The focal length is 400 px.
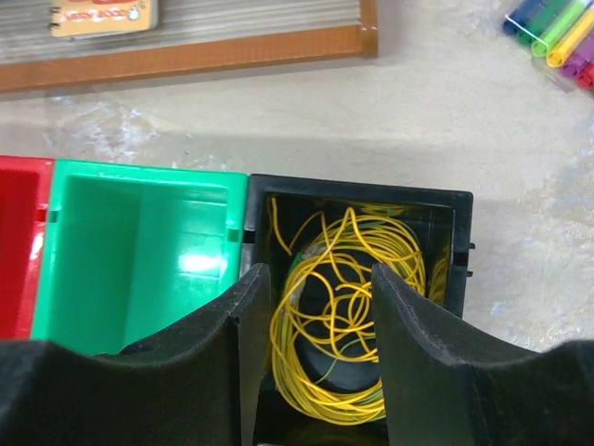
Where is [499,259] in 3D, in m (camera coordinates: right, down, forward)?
(0.140, 0.025, 0.269)

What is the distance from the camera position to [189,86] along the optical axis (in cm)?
32.5

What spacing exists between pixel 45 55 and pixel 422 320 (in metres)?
0.385

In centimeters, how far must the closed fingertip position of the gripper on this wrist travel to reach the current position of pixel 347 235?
12.5

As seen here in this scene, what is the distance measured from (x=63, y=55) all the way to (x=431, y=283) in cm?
34.0

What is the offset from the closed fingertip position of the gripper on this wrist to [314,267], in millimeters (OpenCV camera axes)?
(3, 10, 103)

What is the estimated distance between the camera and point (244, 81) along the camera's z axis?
317 mm

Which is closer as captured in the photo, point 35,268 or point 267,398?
point 35,268

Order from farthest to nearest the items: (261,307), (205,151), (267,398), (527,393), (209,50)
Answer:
(205,151) > (209,50) > (267,398) > (261,307) > (527,393)

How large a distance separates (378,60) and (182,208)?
184 mm

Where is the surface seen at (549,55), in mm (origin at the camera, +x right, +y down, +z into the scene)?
(175, -116, 267)

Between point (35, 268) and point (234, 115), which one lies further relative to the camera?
point (234, 115)

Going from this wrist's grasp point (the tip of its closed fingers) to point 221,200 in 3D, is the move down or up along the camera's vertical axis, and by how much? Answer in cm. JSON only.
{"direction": "up", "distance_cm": 3.3}

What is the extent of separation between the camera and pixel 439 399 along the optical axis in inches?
2.37

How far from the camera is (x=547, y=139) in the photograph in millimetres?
269

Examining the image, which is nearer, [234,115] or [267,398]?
[267,398]

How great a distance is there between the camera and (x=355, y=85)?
0.299m

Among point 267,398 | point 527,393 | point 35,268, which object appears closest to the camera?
point 527,393

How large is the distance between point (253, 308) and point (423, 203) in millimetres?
125

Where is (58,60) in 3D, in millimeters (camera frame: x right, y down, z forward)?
(-183, -125, 323)

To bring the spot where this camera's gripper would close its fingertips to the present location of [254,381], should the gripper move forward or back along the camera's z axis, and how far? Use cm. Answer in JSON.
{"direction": "back", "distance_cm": 3.5}

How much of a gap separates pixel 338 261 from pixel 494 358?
7.58 inches

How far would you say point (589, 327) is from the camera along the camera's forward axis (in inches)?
9.99

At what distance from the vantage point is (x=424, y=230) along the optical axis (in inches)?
10.79

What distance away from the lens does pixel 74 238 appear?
0.840ft

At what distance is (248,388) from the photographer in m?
0.106

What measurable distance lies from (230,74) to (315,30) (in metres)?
0.076
